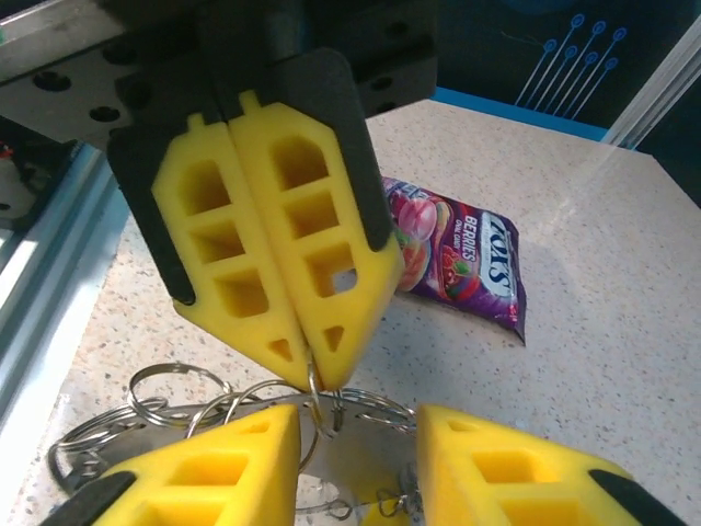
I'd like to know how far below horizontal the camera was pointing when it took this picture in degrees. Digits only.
45
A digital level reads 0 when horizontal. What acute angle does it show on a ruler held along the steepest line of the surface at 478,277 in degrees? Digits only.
10
